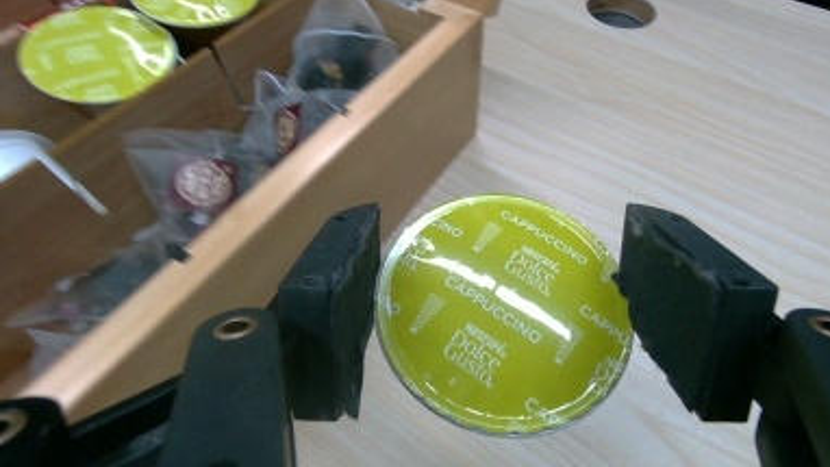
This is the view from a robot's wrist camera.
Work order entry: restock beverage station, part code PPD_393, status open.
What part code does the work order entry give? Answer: The part code is PPD_393.
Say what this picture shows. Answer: A gripper's black fingers are on either side of a Dolce Gusto cappuccino capsule over a pale wood table, next to a divided wooden box holding more capsules and small see-through bags.
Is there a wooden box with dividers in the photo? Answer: Yes, there is a wooden box with dividers on the left.
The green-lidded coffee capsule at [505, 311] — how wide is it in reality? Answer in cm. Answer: Roughly 4.4 cm
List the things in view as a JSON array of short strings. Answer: ["coffee capsules", "wooden box with compartments", "clear bags", "white plastic item", "black gripper fingers", "light wood table"]
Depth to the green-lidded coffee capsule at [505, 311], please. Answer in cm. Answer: Roughly 8.3 cm
